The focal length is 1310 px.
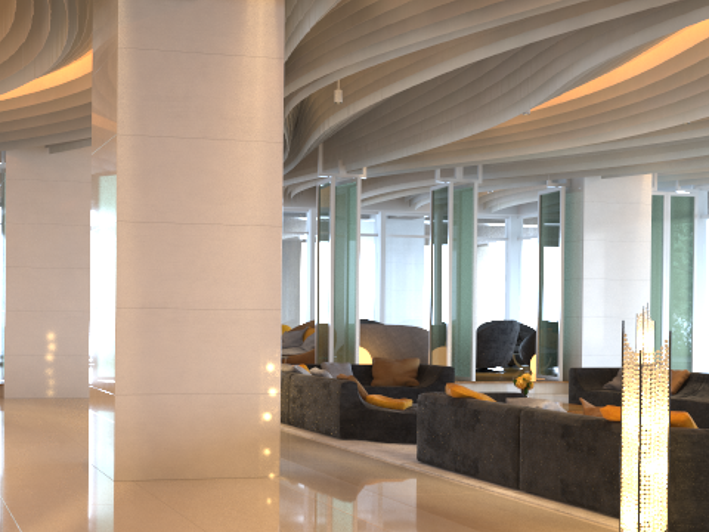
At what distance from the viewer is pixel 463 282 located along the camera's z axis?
2152 centimetres

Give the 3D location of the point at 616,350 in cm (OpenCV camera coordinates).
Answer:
(428, 140, 2168)

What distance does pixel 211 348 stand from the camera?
959 cm

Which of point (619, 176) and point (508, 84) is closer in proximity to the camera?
point (508, 84)

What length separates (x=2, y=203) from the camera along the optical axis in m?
19.0

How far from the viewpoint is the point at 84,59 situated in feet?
48.5

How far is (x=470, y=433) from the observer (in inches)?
384

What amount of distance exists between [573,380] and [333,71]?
6.40m

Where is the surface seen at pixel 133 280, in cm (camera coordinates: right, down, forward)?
(-160, 10, 941)

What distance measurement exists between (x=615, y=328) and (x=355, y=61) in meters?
11.0

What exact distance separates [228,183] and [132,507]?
271 cm

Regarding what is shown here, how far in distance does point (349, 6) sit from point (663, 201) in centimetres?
1231

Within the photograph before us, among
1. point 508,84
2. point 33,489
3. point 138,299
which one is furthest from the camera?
point 508,84

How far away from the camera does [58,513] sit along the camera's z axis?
774 cm

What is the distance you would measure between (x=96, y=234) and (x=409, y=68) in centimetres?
415

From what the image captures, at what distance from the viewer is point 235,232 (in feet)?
31.8

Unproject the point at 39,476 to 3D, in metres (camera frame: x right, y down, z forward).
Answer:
(-2.33, 1.55, 9.50)

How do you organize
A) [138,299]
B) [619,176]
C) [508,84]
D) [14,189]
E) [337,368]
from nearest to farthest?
[138,299]
[508,84]
[337,368]
[14,189]
[619,176]

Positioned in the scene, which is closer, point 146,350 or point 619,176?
point 146,350

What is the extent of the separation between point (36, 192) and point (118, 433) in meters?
9.94

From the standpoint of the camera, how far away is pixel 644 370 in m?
6.91

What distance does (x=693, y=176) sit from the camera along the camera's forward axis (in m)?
22.3

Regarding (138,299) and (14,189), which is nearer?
(138,299)
